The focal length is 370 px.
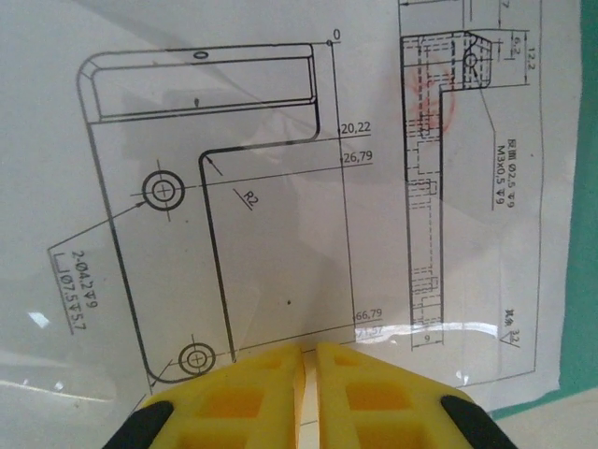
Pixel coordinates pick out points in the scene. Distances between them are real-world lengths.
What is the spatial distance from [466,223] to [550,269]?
0.033m

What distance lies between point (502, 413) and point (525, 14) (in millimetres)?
112

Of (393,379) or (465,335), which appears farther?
(465,335)

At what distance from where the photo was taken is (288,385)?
6.9 cm

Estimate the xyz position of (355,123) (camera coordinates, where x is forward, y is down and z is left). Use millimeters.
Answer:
(85, -23, -13)

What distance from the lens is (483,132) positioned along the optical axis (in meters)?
0.092

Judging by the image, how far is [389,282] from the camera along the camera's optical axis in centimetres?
9.5

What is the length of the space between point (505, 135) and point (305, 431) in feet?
0.309

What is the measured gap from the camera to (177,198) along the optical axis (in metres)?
0.080

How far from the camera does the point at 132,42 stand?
0.072m

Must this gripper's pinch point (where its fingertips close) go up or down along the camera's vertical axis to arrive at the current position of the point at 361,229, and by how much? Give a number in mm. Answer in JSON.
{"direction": "up", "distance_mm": 33}

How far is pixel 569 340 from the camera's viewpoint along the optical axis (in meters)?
0.111

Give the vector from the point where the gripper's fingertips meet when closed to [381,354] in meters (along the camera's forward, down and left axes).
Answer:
(0.005, 0.000, -0.021)

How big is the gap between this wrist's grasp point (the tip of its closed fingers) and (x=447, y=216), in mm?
52

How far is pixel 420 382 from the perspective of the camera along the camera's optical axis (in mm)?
69

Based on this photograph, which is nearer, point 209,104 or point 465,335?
point 209,104

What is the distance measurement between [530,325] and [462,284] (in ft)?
0.091

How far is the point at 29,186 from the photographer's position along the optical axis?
0.074 m

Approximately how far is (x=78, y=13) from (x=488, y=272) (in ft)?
0.370

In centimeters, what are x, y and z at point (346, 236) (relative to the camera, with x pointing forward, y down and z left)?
(9.0, 0.3, -1.1)

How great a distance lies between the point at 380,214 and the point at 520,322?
57mm

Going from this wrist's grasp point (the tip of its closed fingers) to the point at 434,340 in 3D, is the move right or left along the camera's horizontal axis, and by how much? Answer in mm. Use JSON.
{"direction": "right", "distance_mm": 36}

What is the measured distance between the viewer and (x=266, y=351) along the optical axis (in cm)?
9.2

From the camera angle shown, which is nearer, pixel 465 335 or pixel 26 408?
pixel 26 408

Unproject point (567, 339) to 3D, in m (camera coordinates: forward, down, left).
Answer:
(0.111, 0.035, -0.082)
